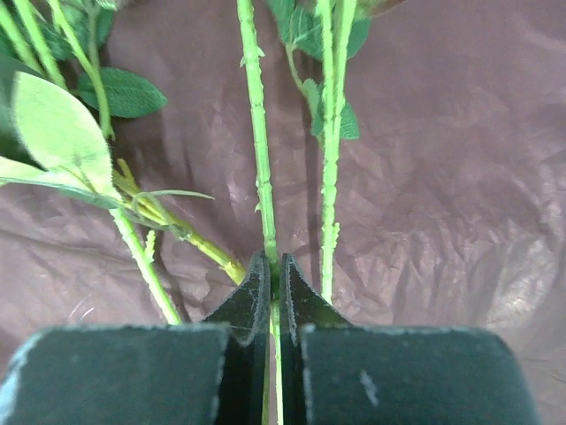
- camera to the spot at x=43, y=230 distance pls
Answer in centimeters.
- 15.2 centimeters
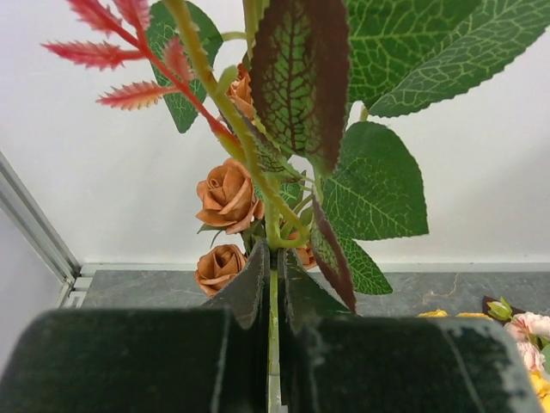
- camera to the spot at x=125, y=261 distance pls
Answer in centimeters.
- 64.2 centimeters
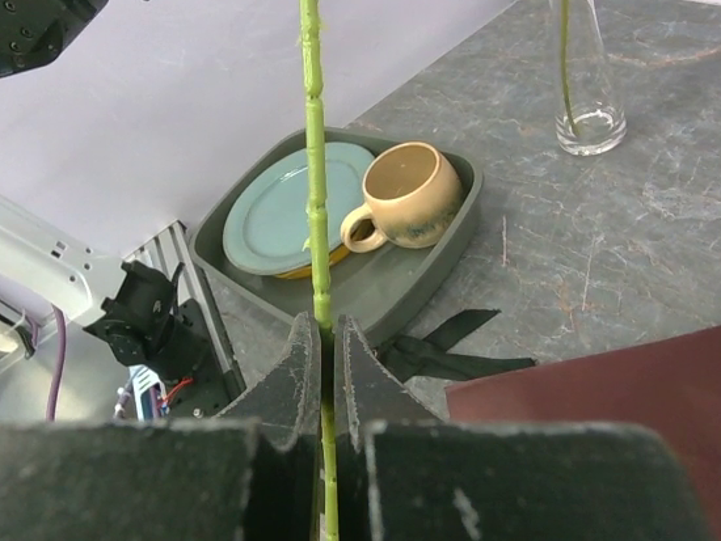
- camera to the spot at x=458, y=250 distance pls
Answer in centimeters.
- 52.0 centimeters
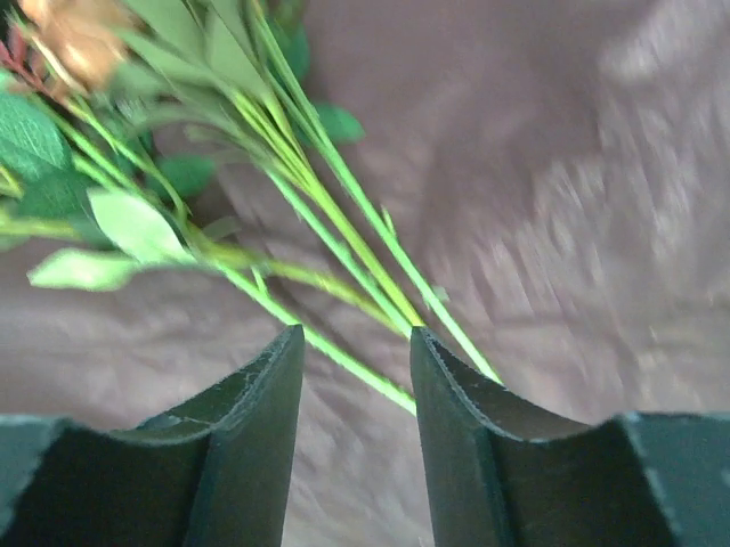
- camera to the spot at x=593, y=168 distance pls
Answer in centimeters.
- 22.4 centimeters
